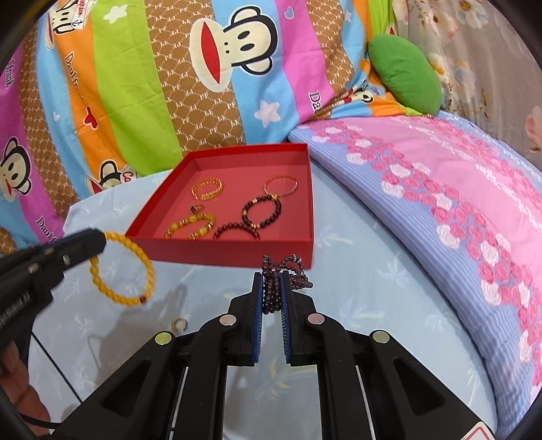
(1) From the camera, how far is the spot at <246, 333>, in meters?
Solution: roughly 0.074 m
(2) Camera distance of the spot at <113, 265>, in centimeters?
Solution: roughly 26.0 cm
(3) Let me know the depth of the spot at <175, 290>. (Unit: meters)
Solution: roughly 0.223 m
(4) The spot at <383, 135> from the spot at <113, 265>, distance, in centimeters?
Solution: roughly 57.8 cm
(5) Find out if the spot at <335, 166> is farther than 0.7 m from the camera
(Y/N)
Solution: N
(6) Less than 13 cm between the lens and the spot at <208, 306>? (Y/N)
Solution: N
